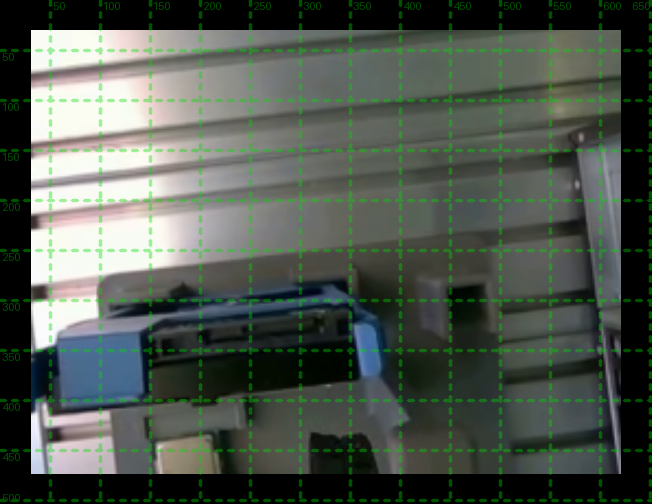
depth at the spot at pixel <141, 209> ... 0.353 metres
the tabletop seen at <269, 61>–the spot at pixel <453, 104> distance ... 0.107 metres
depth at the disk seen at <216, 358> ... 0.204 metres
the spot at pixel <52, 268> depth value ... 0.350 metres
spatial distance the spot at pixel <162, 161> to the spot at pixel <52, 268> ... 0.086 metres
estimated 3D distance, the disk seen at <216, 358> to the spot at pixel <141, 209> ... 0.174 metres
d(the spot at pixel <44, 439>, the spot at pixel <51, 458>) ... 0.011 metres
